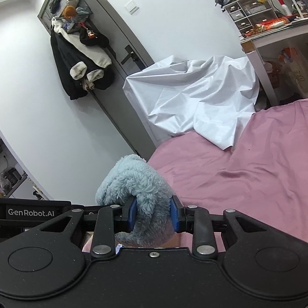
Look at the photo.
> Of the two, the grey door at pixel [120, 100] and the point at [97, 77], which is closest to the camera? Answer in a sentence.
Between the grey door at pixel [120, 100] and the point at [97, 77], the one more in the foreground is the point at [97, 77].
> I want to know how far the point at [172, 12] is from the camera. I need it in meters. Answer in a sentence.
In camera coordinates, the point at [172, 12] has a depth of 0.79 m.
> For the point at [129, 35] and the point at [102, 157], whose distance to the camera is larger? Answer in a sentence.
Of the point at [129, 35] and the point at [102, 157], the more remote from the camera is the point at [102, 157].
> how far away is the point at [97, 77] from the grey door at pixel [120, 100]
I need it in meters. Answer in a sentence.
The real-world distance between the grey door at pixel [120, 100] and the point at [97, 77] is approximately 0.33 m.
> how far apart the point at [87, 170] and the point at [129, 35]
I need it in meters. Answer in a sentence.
Taking depth into account, the point at [87, 170] and the point at [129, 35] are 1.14 m apart.
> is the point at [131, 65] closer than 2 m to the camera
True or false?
True.
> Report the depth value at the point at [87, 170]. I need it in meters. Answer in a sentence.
Measured from the camera, the point at [87, 170] is 1.46 m away.
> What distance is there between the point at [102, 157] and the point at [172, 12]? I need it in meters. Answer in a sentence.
The 3D distance between the point at [102, 157] and the point at [172, 12] comes to 1.32 m.
